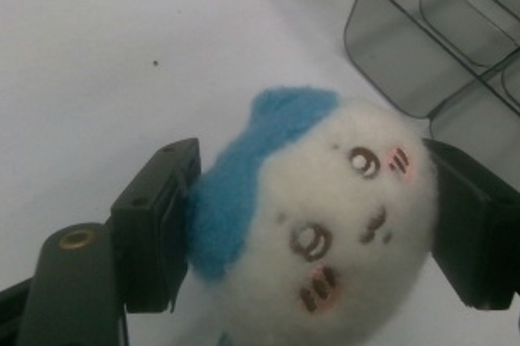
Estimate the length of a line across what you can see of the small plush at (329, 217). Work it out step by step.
Real size ≈ 5.3 cm
Opposite edges: (188, 217), (435, 217)
Size in the image = 435 - 188 = 247 px
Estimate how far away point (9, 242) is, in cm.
12.7
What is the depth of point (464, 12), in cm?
21.9
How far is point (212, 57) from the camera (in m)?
0.180
